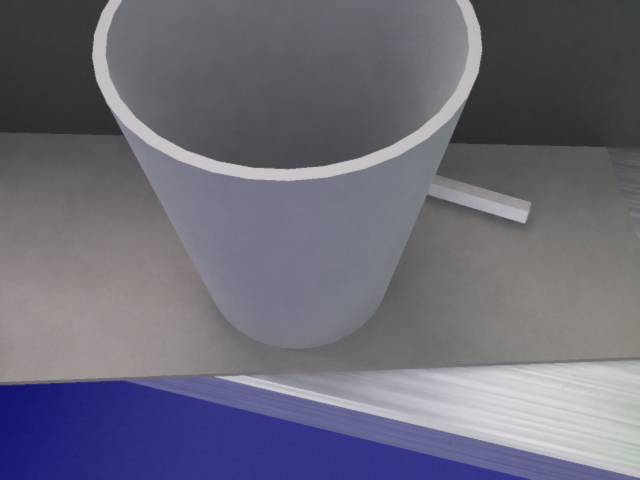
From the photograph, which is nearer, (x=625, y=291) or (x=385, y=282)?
(x=385, y=282)

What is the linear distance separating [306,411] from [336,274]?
0.234 ft

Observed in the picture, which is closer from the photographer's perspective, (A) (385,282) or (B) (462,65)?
(B) (462,65)

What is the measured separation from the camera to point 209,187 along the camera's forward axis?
0.515 ft

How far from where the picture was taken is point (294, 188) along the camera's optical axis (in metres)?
0.152

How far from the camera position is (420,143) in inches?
6.10

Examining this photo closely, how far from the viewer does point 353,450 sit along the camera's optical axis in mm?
1100

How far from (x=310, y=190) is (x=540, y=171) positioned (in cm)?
15.9

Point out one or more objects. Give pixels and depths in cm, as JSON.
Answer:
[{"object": "cup", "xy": [290, 113], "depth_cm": 24.5}]

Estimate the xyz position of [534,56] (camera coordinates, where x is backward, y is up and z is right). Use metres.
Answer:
(-0.255, 0.063, 0.074)

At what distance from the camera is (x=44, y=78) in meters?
0.272

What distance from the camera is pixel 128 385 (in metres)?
1.159

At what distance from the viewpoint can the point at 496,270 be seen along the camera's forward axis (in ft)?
0.852

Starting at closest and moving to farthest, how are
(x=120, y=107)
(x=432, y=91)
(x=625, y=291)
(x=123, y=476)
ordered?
(x=120, y=107) → (x=432, y=91) → (x=625, y=291) → (x=123, y=476)

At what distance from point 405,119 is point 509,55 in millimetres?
60

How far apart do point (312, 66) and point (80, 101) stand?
102 mm

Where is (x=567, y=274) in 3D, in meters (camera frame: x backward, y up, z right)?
(-0.259, -0.012, 0.087)

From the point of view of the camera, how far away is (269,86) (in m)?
0.236
